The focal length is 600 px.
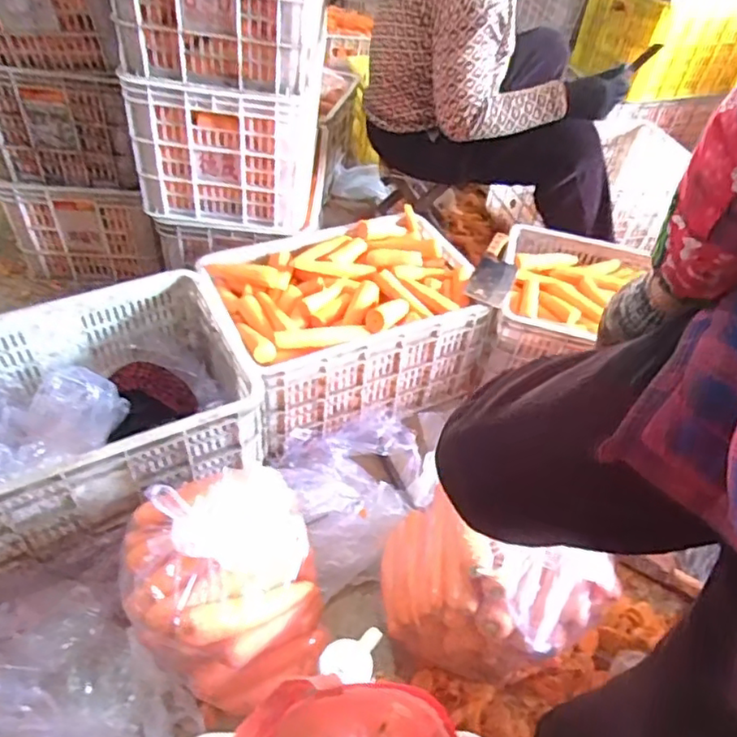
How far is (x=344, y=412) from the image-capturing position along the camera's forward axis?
3.951ft

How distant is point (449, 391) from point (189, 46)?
0.835 meters

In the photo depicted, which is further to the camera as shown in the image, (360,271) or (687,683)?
(360,271)

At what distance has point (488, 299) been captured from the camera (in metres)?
1.208

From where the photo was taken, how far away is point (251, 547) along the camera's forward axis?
801mm

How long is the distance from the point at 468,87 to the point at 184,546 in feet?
3.463

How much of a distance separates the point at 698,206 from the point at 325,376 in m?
0.779

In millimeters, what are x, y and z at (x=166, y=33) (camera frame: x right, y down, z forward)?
(-337, -559, 1007)

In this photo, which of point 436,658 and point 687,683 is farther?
point 436,658

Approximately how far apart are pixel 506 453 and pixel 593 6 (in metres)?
1.782

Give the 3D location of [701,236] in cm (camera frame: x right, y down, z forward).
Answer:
(21.5, -8.5, 38.9)

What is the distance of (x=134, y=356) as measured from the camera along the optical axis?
1143 mm

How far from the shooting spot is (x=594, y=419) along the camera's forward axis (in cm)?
42.3

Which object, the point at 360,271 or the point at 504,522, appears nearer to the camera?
the point at 504,522

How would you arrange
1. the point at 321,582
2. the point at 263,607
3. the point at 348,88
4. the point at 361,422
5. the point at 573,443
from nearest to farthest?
the point at 573,443 < the point at 263,607 < the point at 321,582 < the point at 361,422 < the point at 348,88

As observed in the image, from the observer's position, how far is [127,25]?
1.003m

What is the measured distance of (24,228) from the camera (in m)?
1.386

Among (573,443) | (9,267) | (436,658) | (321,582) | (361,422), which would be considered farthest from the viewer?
(9,267)

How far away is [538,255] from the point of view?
138.7 cm

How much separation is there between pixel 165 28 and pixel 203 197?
319 millimetres

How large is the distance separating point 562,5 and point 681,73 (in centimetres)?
60.8

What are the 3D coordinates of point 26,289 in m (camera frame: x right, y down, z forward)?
(-0.840, -0.194, 1.481)

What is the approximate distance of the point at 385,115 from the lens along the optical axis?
4.714 feet
